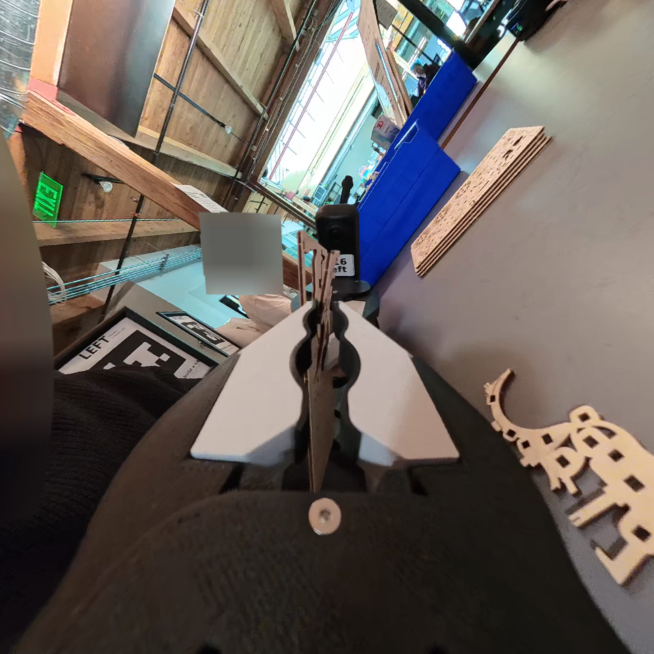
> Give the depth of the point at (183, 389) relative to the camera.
around 43.1 centimeters
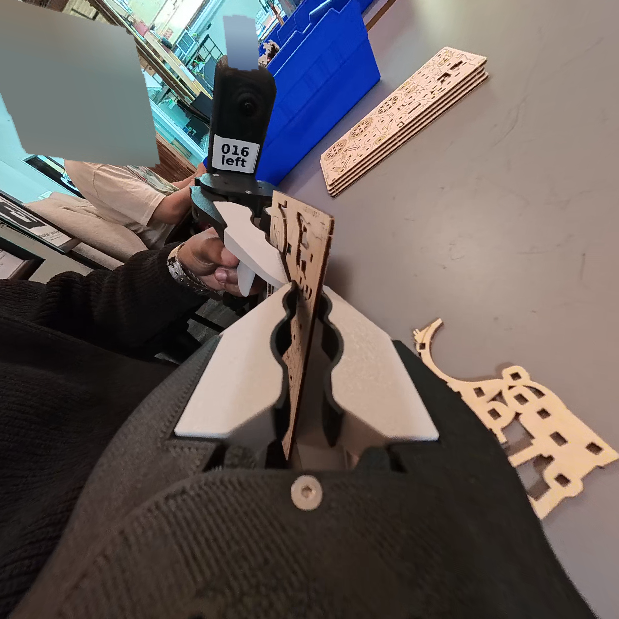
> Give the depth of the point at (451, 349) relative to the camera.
around 14.0 centimeters
